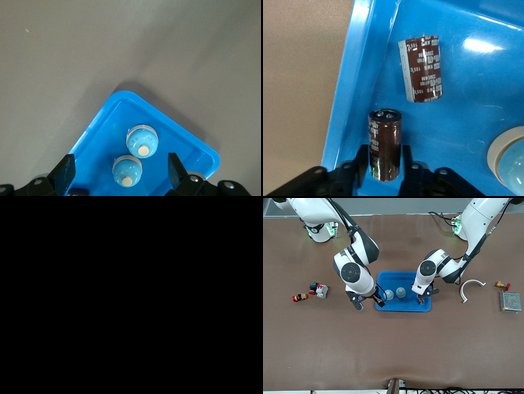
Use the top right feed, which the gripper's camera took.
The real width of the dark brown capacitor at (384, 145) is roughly 1.1 inches.
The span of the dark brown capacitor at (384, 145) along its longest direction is 2.6 inches.
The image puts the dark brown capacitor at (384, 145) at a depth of 5.2 inches.
